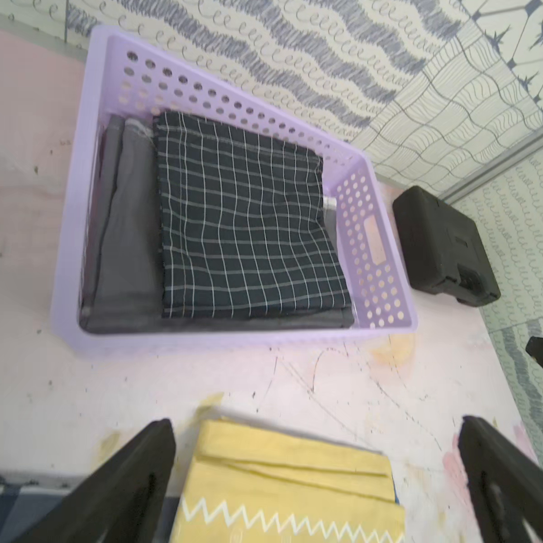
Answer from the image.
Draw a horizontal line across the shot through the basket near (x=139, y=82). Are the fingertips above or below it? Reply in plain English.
The fingertips appear below the basket near (x=139, y=82) in the shot.

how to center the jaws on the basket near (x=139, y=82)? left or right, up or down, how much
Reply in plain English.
Slide 169 millimetres left and 102 millimetres up.

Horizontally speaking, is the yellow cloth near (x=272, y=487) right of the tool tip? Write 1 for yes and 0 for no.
0

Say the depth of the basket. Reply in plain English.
About 290 millimetres from the camera.

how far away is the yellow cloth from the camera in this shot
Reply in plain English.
Roughly 251 millimetres from the viewpoint.

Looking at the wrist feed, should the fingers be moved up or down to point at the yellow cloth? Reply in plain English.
Down, as the camera sees it.

